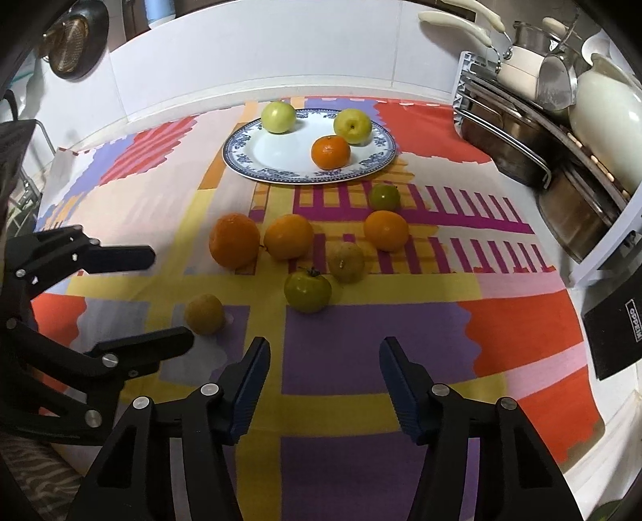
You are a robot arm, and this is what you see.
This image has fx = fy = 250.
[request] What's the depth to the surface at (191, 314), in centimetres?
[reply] 13.9
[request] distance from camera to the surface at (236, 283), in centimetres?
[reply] 17.6
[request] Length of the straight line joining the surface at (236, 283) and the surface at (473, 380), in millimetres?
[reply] 183
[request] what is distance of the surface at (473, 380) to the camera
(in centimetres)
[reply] 13.4
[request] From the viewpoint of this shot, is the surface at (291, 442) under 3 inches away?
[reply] no
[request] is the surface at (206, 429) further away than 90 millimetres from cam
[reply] no
